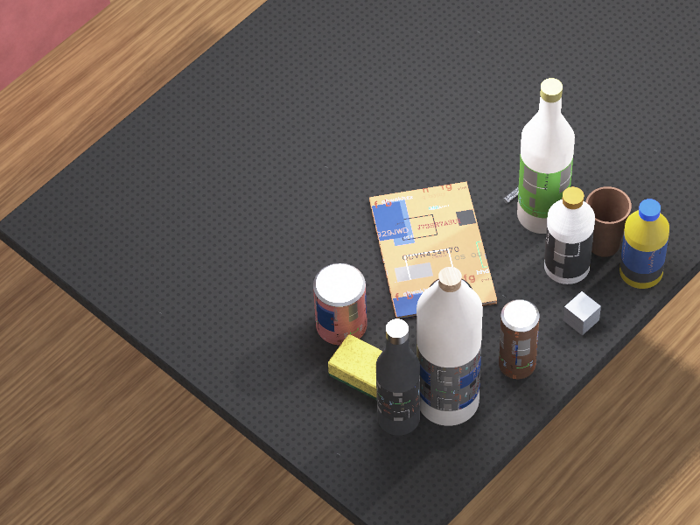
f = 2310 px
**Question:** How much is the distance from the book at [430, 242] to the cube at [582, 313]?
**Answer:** 0.26m

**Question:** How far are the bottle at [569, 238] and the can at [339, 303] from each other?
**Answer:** 0.34m

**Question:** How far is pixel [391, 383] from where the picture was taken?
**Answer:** 3.12m

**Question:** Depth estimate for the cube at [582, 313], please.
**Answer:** 3.30m

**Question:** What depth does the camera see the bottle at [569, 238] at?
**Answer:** 3.28m

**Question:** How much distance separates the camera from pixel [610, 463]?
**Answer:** 3.95m

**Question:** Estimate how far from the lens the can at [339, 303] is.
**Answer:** 3.23m

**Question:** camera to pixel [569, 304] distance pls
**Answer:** 3.31m

